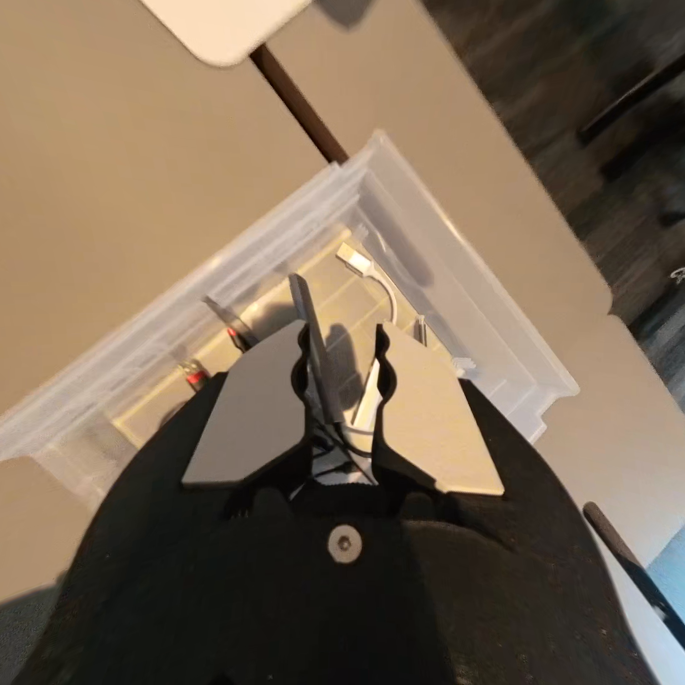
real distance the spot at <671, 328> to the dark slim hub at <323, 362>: 184.4 centimeters
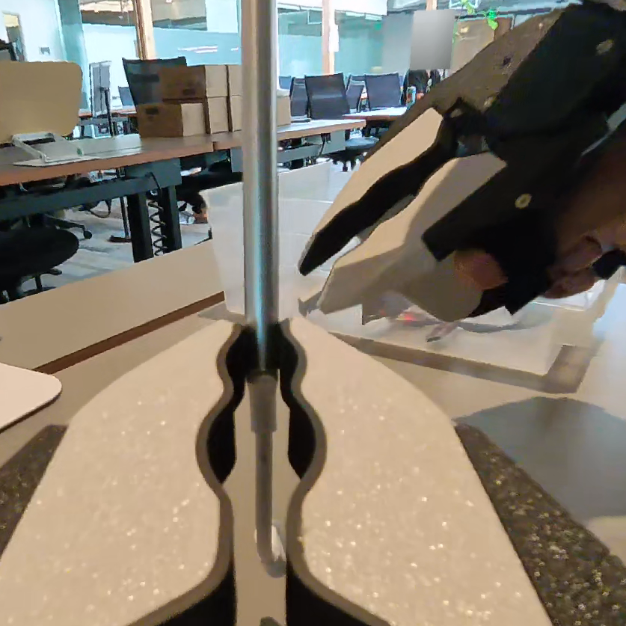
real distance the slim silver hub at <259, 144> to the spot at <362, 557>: 8.6 centimeters
